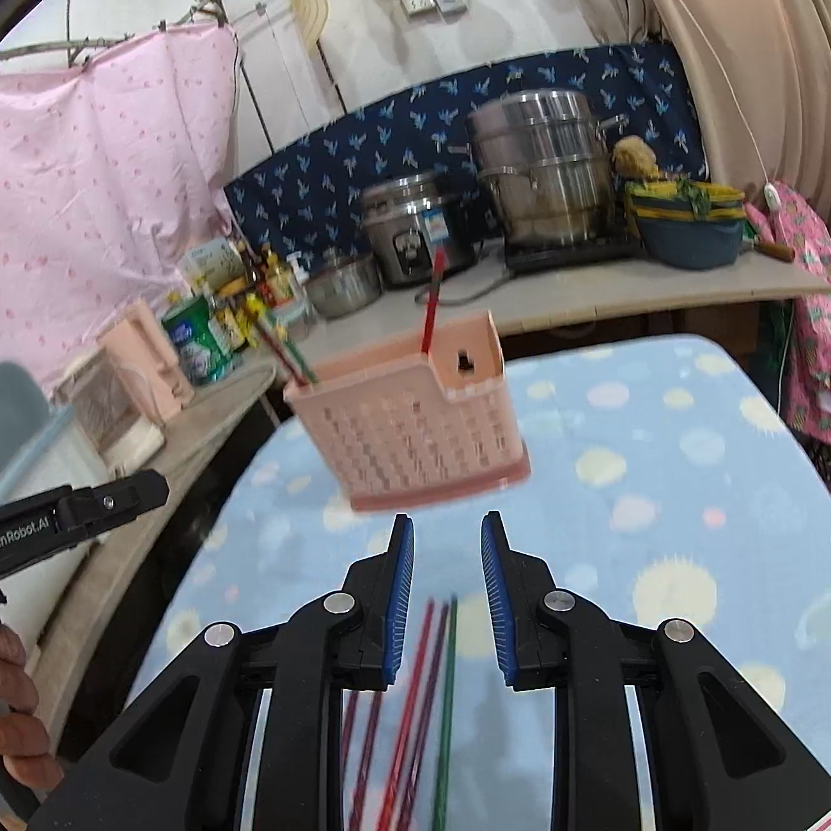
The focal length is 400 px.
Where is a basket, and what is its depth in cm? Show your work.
Location: (406, 428)
Edges: (315, 446), (510, 394)
Size in the image = sqrt((510 - 315)**2 + (446 - 394)**2) = 202 px
Physical size ~ 17.8 cm
Depth = focal length * physical size / size in the image = 400 * 17.8 / 202 = 35.2 cm
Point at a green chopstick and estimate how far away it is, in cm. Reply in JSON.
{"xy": [452, 633], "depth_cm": 25.9}
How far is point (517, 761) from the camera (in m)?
0.17
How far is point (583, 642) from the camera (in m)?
0.06
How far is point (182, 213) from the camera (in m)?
0.84
